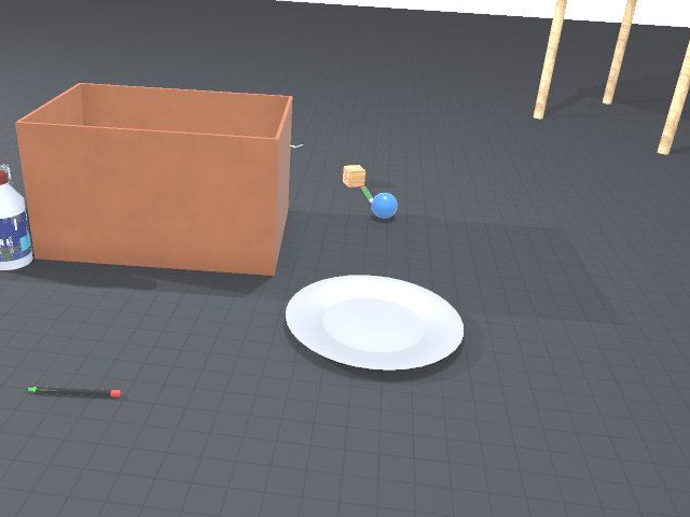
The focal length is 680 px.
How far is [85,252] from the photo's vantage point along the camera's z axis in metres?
1.047

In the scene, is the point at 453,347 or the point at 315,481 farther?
the point at 453,347

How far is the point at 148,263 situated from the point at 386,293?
0.374 metres

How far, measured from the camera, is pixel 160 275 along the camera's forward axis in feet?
3.401

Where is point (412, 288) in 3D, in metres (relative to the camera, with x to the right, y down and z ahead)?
(0.101, 0.045, 1.034)

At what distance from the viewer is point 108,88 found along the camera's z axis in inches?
46.71

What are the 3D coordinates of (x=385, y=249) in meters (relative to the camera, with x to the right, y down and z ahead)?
(0.069, -0.016, 1.178)

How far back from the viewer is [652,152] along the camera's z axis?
181.4 centimetres

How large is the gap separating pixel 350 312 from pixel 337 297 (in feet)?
0.134

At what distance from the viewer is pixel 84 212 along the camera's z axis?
1.017m

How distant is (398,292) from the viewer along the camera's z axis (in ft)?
3.361

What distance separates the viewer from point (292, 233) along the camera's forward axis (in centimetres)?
120.9

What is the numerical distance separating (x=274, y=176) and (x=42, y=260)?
39.8 cm

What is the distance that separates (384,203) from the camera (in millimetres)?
1267

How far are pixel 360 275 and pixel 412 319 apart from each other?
0.126m

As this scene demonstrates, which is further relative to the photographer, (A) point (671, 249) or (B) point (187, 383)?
(A) point (671, 249)

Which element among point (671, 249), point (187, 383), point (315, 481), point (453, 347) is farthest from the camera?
point (671, 249)

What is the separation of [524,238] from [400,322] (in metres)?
0.410

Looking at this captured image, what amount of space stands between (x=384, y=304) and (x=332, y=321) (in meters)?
0.094

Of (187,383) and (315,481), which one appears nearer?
(315,481)

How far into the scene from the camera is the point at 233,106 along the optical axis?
120.0 centimetres

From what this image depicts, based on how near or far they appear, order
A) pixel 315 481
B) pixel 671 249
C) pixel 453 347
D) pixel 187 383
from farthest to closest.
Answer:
1. pixel 671 249
2. pixel 453 347
3. pixel 187 383
4. pixel 315 481

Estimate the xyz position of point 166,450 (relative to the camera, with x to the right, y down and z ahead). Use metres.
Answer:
(-0.186, 0.201, 0.704)
